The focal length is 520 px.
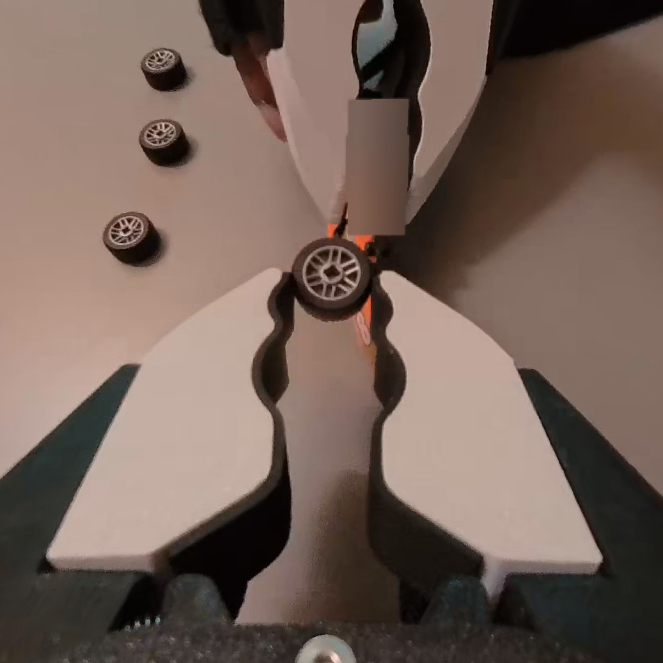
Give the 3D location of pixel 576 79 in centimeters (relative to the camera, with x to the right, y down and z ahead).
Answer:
(11.8, -12.1, 24.2)

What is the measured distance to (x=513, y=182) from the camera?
21.9 centimetres

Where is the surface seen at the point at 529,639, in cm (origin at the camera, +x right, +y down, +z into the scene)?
(2.0, 3.1, 5.3)

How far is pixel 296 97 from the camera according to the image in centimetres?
15.0

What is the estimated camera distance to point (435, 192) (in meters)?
0.220

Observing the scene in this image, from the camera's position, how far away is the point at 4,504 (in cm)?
6.9

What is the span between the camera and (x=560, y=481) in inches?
2.90

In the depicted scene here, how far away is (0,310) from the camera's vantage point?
0.212m

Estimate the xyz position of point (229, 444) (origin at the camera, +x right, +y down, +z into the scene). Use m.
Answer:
(-0.015, 0.017, 0.078)

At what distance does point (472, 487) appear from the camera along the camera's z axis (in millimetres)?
73

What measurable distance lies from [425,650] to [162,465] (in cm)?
4.2

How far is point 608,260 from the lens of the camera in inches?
7.85

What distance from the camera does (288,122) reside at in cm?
15.7
